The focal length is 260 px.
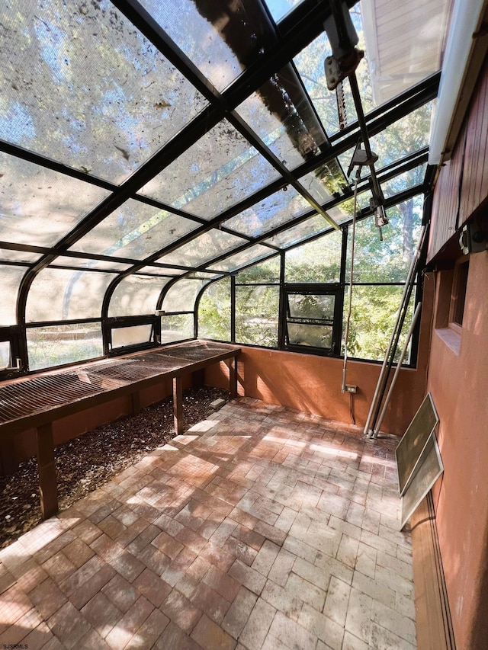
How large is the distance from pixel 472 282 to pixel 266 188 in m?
1.89

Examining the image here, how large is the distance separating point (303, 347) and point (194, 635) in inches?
143

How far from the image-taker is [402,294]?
12.1 ft

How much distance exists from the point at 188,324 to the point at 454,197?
199 inches

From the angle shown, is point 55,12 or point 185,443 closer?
point 55,12

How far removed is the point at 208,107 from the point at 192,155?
0.38 m

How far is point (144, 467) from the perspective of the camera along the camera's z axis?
307cm

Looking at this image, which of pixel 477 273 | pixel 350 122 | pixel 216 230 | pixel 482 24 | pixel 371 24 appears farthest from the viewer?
pixel 216 230

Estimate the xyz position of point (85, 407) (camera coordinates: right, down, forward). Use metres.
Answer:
(-1.64, 0.85, 2.66)

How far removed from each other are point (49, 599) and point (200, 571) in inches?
39.3

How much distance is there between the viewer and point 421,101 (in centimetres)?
186

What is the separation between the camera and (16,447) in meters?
3.11

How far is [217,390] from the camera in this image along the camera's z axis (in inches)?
217

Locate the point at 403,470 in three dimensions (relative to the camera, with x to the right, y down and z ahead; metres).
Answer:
(1.76, 1.61, 2.83)

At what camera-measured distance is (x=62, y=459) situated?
3.21 meters

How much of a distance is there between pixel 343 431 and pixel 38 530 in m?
3.68

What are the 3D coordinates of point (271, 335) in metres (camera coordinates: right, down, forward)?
(0.54, 0.21, 4.95)

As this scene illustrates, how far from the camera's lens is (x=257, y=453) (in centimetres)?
331

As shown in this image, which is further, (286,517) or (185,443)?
(185,443)

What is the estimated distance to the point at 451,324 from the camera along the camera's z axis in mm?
2945

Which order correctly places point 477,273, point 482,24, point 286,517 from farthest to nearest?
point 286,517, point 477,273, point 482,24

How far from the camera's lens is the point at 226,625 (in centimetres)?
159

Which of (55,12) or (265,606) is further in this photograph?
(265,606)
